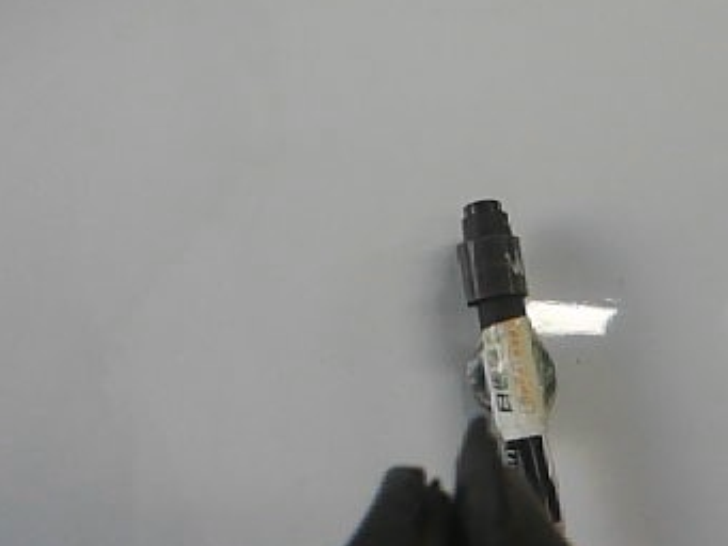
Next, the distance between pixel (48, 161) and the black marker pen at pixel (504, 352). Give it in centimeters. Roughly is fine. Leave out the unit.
18
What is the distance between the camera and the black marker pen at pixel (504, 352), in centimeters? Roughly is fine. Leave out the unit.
35
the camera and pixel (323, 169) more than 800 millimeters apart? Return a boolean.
false
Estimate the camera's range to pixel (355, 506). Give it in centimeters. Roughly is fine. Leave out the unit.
36
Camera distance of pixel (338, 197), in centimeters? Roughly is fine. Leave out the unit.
38
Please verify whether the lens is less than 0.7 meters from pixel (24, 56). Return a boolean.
true
